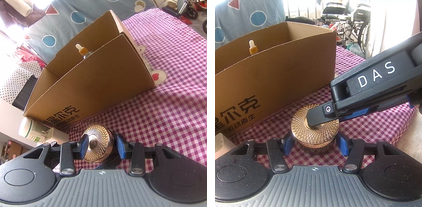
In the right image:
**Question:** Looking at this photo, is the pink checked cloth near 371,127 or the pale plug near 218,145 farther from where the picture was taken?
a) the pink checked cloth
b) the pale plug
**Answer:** a) the pink checked cloth

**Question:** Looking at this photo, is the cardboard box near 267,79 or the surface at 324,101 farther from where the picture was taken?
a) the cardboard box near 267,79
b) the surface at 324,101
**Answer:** b) the surface at 324,101

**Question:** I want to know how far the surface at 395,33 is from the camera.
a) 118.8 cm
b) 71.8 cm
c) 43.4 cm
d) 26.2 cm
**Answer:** b) 71.8 cm

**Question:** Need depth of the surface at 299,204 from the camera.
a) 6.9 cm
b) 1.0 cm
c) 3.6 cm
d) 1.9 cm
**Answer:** c) 3.6 cm

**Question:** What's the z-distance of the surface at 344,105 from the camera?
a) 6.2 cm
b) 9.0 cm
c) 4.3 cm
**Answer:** a) 6.2 cm

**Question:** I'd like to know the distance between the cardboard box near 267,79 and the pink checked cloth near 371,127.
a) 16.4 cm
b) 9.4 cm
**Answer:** a) 16.4 cm

